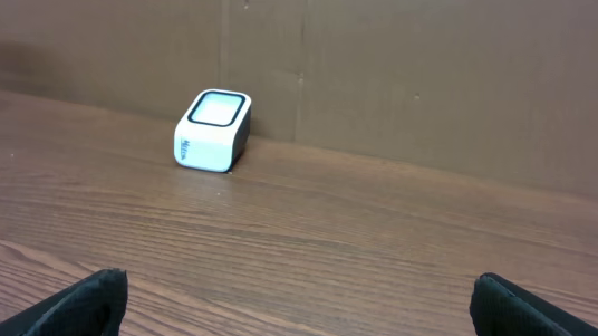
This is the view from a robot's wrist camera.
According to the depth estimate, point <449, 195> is 53 cm from the camera.
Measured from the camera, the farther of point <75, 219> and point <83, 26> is point <83, 26>.
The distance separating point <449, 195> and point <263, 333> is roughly 35 cm.
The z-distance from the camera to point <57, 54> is 72 cm.
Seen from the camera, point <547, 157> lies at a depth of 55 cm.
